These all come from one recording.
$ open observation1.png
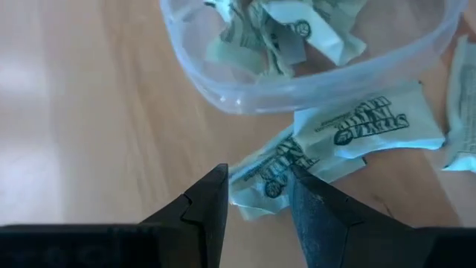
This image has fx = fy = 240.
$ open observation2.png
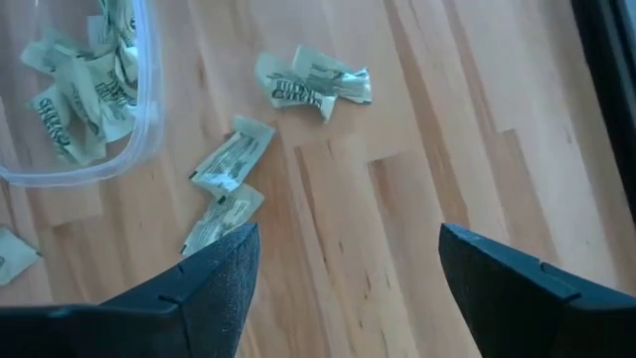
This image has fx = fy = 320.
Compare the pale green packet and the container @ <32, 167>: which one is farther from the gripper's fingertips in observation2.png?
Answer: container
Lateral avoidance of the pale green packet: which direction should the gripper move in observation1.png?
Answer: left
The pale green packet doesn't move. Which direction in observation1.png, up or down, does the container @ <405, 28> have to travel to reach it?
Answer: down
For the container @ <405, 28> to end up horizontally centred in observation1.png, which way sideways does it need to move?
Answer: left
